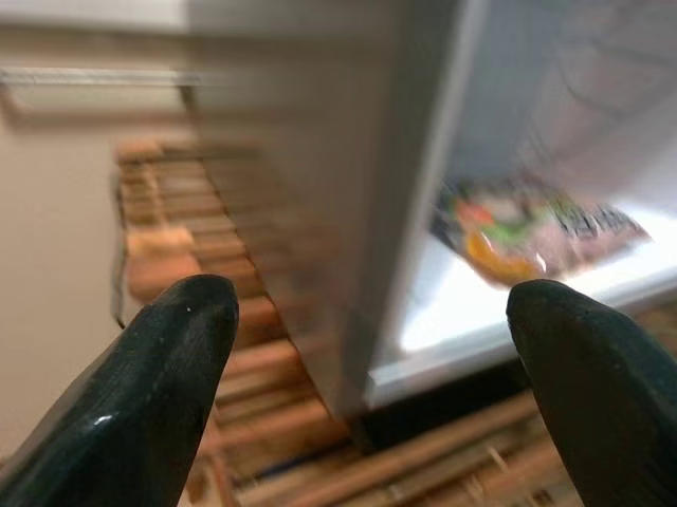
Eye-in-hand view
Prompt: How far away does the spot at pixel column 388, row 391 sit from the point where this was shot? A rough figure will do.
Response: 23 centimetres

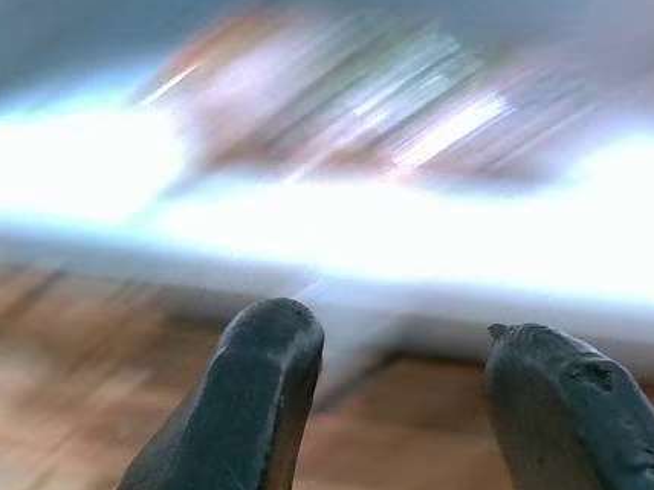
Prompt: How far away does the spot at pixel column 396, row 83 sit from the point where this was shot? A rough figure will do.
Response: 21 centimetres

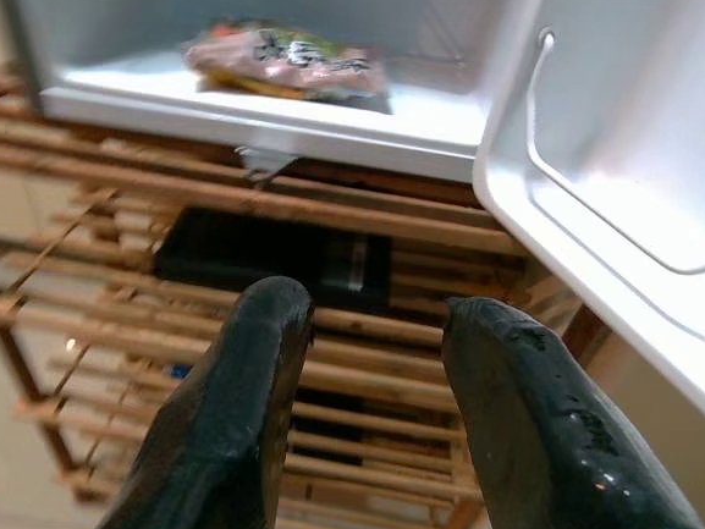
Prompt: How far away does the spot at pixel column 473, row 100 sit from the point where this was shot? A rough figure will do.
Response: 44 centimetres

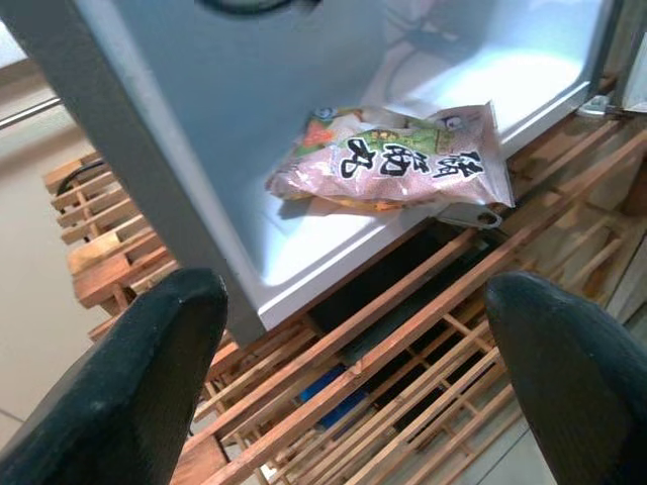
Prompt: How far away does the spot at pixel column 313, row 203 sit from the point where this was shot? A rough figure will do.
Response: 31 centimetres

